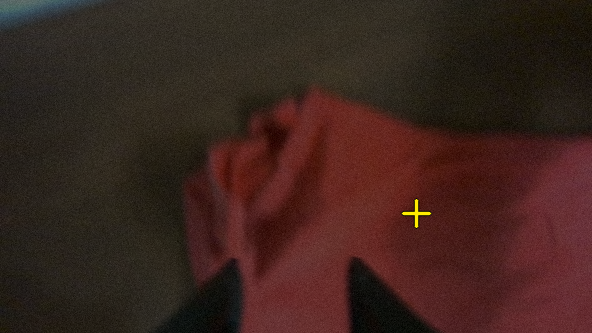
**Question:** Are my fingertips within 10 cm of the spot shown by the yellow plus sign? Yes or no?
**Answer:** no

